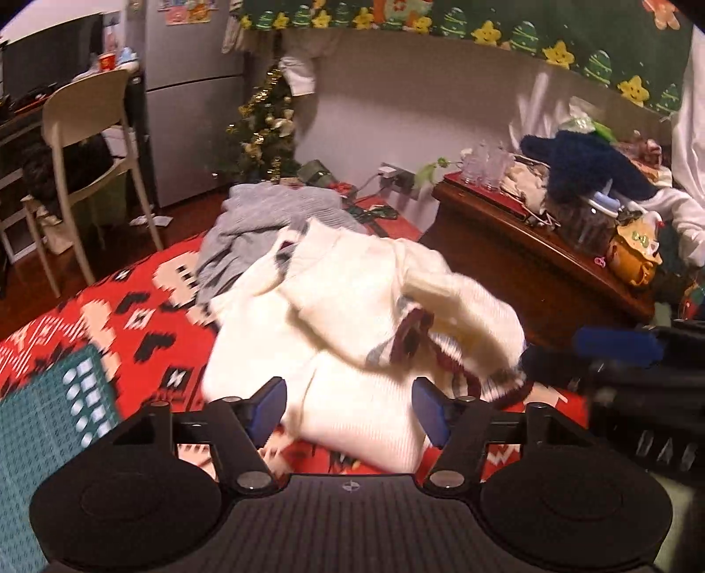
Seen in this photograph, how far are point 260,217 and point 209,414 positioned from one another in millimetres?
249

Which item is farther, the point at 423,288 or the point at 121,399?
the point at 121,399

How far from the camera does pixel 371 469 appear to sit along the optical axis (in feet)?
0.625

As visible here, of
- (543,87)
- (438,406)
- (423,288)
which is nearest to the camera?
(438,406)

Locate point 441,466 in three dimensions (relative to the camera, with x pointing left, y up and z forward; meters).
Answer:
(-0.020, -0.035, 0.065)

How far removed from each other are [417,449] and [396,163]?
1.077m

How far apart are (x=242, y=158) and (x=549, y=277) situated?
1285mm

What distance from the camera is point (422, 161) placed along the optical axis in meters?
0.995

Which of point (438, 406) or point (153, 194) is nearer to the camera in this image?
point (438, 406)

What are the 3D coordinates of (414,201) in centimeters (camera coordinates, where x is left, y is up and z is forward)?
(-21.0, 35.4, 104.6)

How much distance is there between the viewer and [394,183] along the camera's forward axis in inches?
42.57

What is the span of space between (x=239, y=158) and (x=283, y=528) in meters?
1.517

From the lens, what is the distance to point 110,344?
0.772 ft

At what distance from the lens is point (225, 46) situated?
952mm

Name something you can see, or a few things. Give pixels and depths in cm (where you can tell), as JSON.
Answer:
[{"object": "red patterned blanket", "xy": [141, 308], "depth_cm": 27.1}, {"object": "chair", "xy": [87, 131]}, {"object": "crumpled white knit sweater", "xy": [353, 308], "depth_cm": 19.6}, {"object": "grey garment", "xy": [272, 216], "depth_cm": 30.4}, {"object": "green cutting mat", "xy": [44, 414]}]

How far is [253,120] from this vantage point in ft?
3.943

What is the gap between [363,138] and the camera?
43.71 inches

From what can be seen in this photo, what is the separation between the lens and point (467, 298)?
176 millimetres
